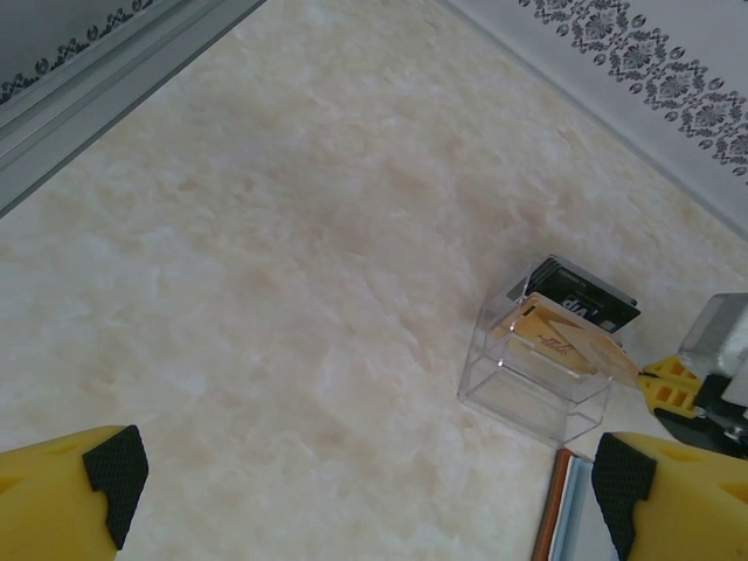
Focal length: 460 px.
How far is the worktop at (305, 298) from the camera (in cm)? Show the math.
Real span ≈ 45.1 cm
Endpoints: (104, 136), (544, 491)
Span in pixels = √((544 − 104)² + (491 − 136)²) = 565 px
Depth = focal length × real span ÷ span in pixels = 460 × 45.1 ÷ 565 = 36.7 cm
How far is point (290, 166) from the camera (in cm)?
40.1
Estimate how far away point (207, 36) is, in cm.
43.1
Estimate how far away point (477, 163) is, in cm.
48.5
